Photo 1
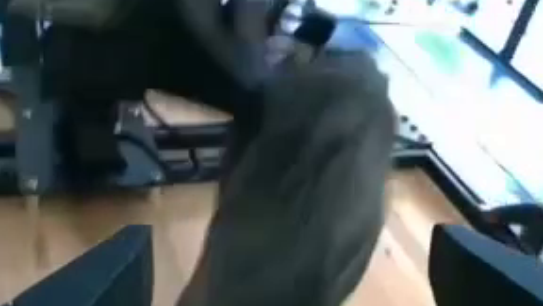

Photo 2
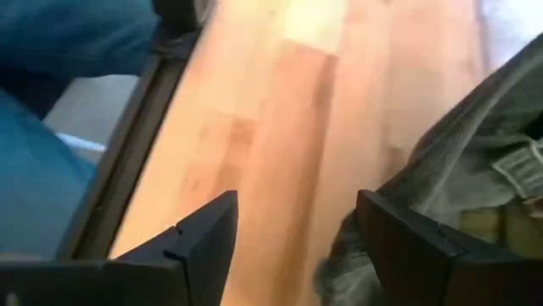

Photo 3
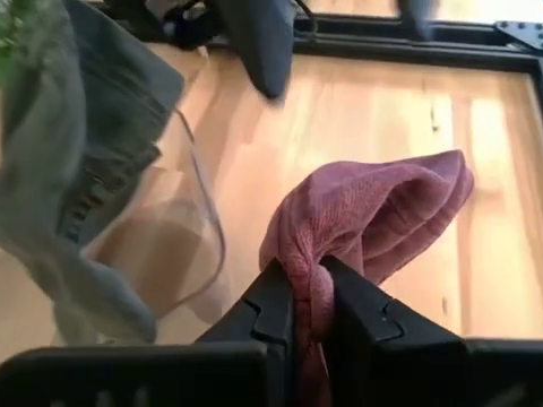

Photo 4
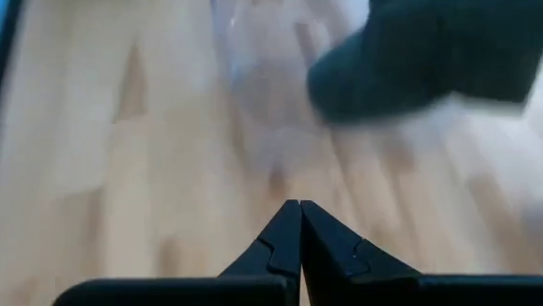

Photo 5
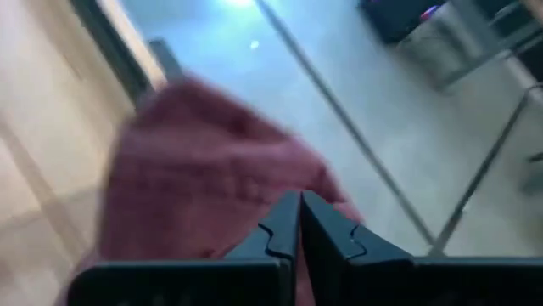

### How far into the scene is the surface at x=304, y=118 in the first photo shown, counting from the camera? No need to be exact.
208 mm.

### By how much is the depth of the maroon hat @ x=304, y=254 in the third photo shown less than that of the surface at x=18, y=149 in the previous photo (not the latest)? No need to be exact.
191 mm.

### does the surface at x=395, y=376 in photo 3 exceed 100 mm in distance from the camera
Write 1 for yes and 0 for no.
0

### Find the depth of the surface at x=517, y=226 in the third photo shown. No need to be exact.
325 mm.

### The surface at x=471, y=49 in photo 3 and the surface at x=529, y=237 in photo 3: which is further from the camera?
The surface at x=471, y=49 in photo 3.

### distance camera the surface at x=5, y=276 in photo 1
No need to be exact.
449 mm.

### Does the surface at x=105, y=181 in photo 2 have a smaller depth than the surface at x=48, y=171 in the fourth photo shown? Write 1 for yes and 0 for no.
1

